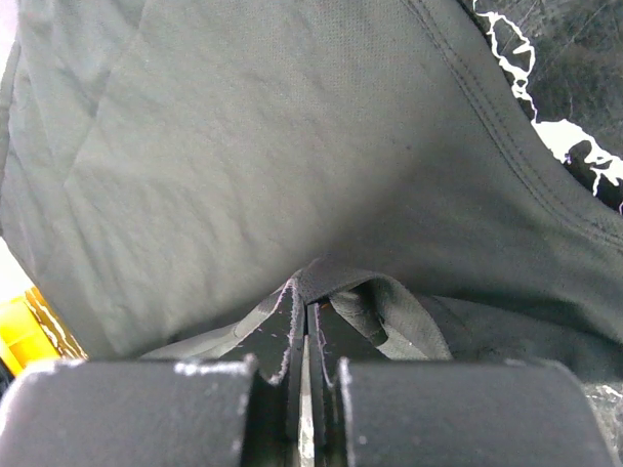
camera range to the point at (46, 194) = 0.407 meters.
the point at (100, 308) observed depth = 0.454 meters.
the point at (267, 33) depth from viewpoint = 0.199 meters.
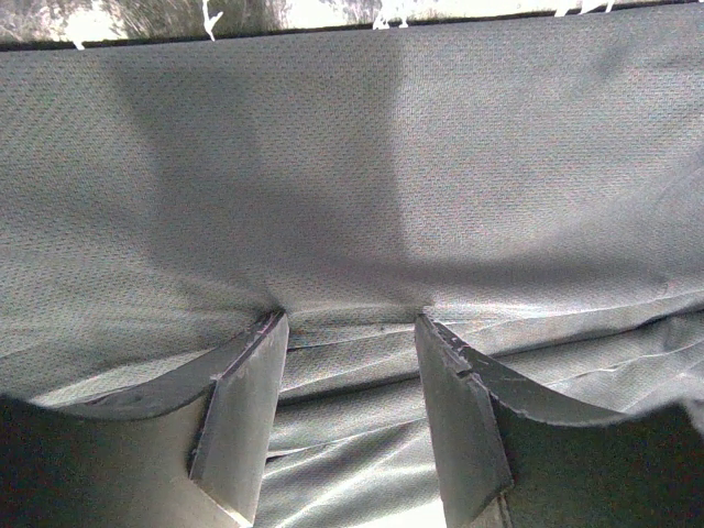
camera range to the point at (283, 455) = 0.197 meters.
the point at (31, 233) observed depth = 0.110 meters.
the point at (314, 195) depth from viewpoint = 0.125 meters.
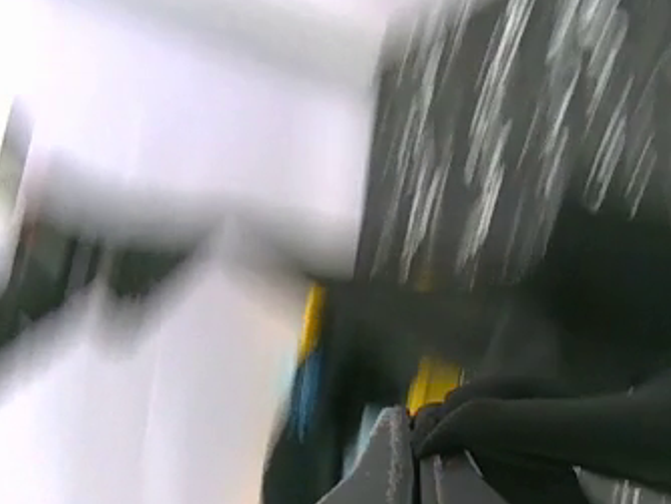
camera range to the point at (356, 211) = 1.045 meters.
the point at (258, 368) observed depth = 0.974 meters.
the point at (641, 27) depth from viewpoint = 0.675 meters.
